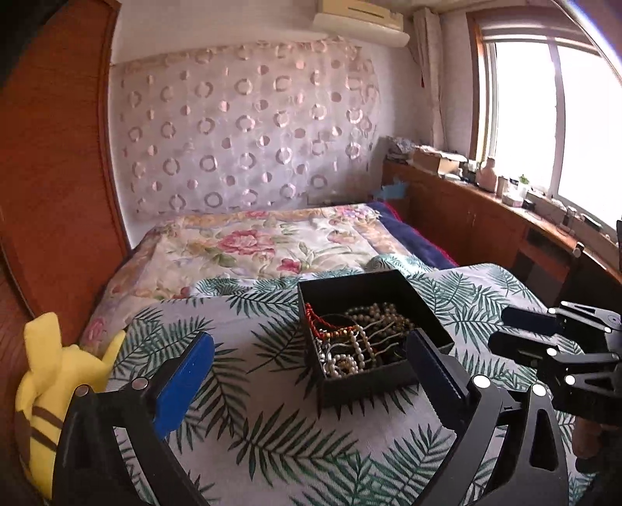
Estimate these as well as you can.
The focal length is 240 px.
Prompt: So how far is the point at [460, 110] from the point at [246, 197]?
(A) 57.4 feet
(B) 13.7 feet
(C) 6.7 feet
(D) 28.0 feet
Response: C

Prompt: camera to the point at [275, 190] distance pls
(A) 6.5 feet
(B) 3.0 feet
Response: A

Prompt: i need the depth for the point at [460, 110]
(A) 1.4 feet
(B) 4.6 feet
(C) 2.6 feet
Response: B

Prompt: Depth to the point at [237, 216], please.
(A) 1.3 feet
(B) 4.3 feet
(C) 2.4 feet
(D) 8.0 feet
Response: B

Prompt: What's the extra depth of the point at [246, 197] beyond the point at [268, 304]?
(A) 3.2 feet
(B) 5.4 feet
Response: B

